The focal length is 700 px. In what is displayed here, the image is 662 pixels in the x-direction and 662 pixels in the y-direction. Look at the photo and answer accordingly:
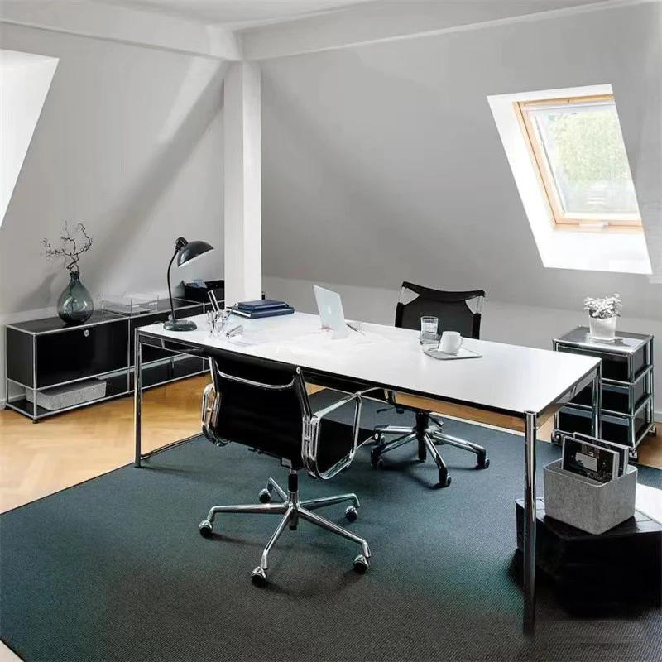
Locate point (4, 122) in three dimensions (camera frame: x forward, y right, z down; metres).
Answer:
(4.23, -1.97, -1.26)

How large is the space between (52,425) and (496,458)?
2883 mm

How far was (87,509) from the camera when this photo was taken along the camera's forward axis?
11.3 ft

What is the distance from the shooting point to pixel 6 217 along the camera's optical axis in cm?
444

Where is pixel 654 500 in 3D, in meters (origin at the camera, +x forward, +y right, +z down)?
(3.01, 1.39, 0.73)

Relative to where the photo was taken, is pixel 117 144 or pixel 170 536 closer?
pixel 170 536

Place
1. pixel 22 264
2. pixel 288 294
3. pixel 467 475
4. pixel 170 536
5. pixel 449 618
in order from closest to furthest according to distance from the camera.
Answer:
pixel 449 618 → pixel 170 536 → pixel 467 475 → pixel 22 264 → pixel 288 294

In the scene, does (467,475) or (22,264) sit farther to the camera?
(22,264)

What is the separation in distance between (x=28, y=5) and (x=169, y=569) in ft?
9.24

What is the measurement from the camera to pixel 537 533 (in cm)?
287

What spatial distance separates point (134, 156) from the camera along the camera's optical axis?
4.80 m

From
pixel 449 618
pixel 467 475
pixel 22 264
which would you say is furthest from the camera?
pixel 22 264

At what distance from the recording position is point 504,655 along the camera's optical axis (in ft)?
7.91

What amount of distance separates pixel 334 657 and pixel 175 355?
3793 millimetres

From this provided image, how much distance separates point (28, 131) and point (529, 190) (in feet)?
10.4

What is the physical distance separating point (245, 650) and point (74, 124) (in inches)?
127

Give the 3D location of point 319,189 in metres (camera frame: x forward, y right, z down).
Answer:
(5.50, -0.09, -1.11)

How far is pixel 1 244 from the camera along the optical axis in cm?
458

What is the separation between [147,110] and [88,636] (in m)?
3.28

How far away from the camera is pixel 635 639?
2.49m

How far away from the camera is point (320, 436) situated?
310cm

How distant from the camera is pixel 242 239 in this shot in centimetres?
499

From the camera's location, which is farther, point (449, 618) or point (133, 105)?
point (133, 105)
